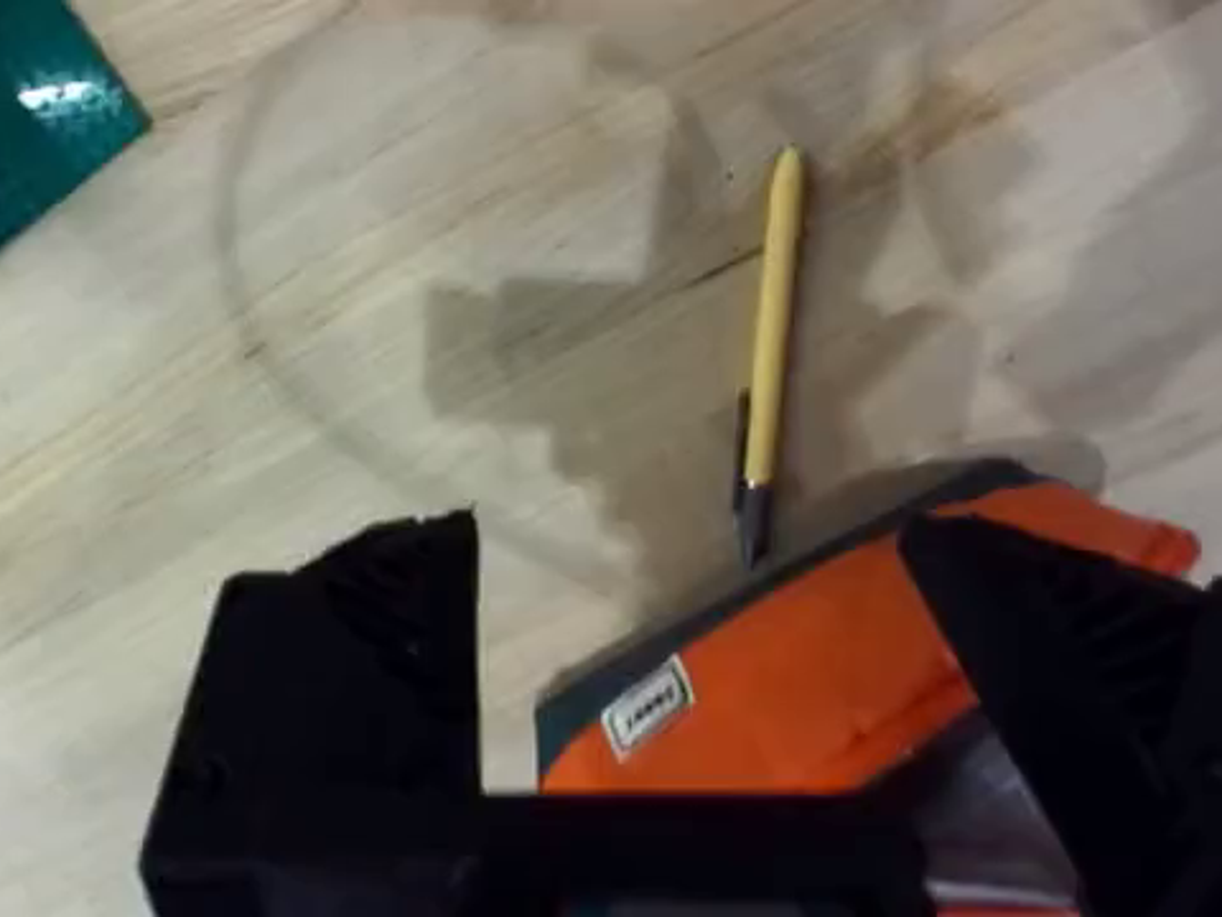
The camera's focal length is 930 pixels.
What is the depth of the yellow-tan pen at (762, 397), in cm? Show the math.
Real size ~ 14.6 cm
Edges: (746, 564), (788, 148)
Size in the image = sqrt((788 - 746)**2 + (564 - 148)**2) = 418 px
Depth = focal length * real size / size in the image = 930 * 14.6 / 418 = 32.5 cm
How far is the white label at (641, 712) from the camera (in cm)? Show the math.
Real size ~ 3.5 cm
Edges: (609, 737), (686, 678)
Size in the image = sqrt((686 - 609)**2 + (737 - 678)**2) = 97 px
Depth = focal length * real size / size in the image = 930 * 3.5 / 97 = 33.6 cm
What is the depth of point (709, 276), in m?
0.323
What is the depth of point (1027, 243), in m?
0.310
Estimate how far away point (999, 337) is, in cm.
31.9
